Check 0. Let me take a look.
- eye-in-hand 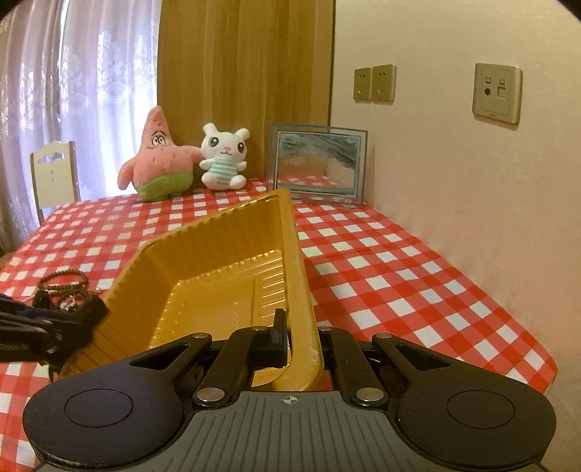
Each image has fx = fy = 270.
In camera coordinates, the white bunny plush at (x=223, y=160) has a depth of six hundred forty-four millimetres.
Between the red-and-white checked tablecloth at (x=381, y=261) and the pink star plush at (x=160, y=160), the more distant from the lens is the pink star plush.
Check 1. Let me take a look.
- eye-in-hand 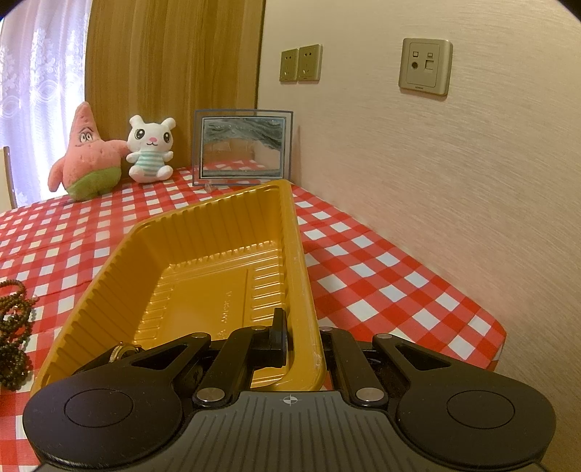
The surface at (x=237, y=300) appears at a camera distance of two hundred thirty-seven millimetres.
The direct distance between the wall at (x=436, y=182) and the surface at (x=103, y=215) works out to five hundred ninety-nine millimetres.
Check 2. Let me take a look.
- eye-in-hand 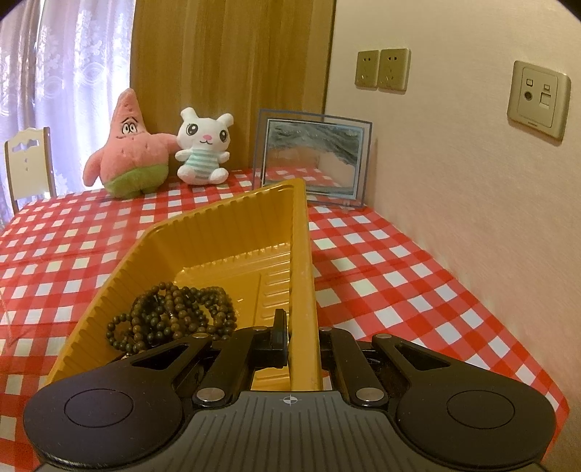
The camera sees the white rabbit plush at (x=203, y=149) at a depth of five hundred forty millimetres.
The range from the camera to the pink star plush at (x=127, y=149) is four hundred fifty-five millimetres.
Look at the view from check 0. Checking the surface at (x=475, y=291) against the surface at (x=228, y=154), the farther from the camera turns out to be the surface at (x=228, y=154).
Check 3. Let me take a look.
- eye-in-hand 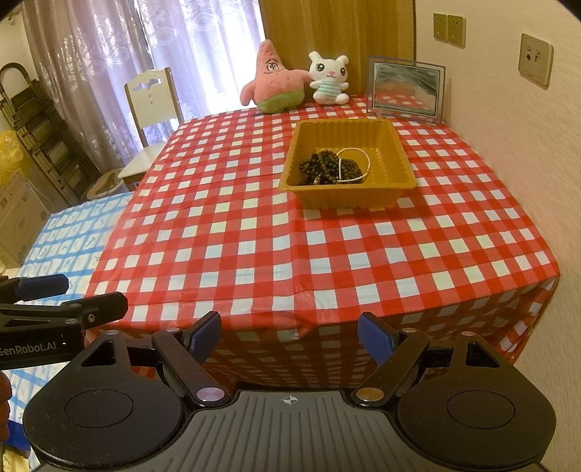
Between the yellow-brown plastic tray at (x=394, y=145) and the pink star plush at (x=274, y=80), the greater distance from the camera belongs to the pink star plush.
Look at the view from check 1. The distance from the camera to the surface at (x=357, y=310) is two hundred ninety-two millimetres.
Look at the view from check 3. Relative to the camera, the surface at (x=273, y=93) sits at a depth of seven hundred eleven millimetres.
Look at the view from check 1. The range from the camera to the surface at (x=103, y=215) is four hundred fifty-nine millimetres.
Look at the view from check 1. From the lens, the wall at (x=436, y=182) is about three hundred thirty millimetres away.
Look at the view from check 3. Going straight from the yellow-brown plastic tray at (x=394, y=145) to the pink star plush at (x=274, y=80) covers four hundred fifty-four millimetres.
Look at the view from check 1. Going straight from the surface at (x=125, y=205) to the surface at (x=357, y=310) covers five hundred seven millimetres.
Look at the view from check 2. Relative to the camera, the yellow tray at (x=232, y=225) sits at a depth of two hundred eighty-seven millimetres.
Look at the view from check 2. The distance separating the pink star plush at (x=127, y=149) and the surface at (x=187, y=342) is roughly five hundred thirty-two millimetres.
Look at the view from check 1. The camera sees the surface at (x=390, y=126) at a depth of three hundred seventy-four millimetres.
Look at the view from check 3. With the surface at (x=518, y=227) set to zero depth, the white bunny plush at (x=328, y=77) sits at three hundred forty-five millimetres.
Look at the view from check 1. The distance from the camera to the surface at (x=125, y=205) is five hundred four millimetres.
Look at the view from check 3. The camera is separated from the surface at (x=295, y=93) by seven hundred thirty-five millimetres.
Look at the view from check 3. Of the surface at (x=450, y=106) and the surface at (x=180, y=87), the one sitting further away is the surface at (x=180, y=87).
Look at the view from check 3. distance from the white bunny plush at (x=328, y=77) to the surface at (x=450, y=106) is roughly three hundred seventy-five millimetres
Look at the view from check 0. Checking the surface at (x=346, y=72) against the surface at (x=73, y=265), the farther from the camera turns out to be the surface at (x=346, y=72).
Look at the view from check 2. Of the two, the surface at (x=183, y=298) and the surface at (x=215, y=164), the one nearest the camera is the surface at (x=183, y=298).
